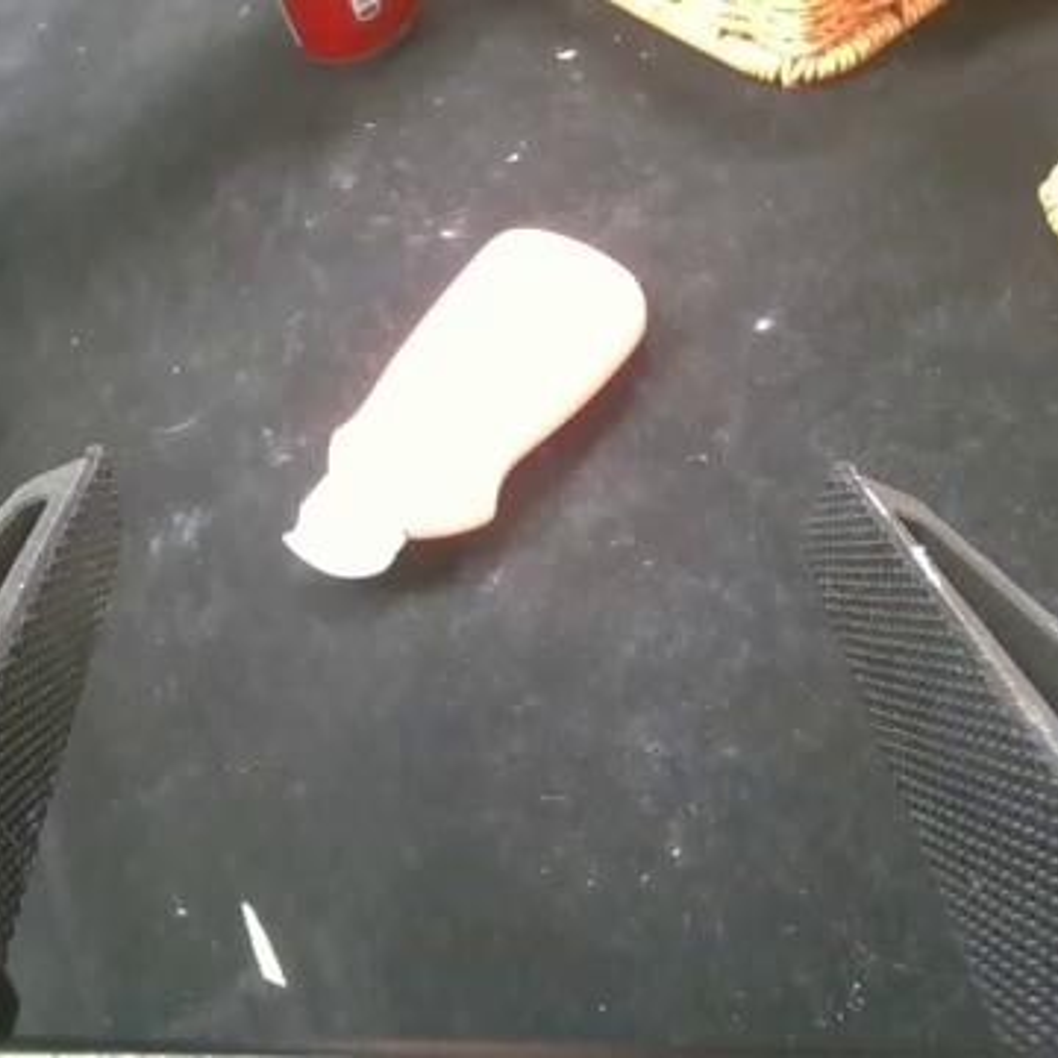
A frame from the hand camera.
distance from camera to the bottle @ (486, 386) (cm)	26.3
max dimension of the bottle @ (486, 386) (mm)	118
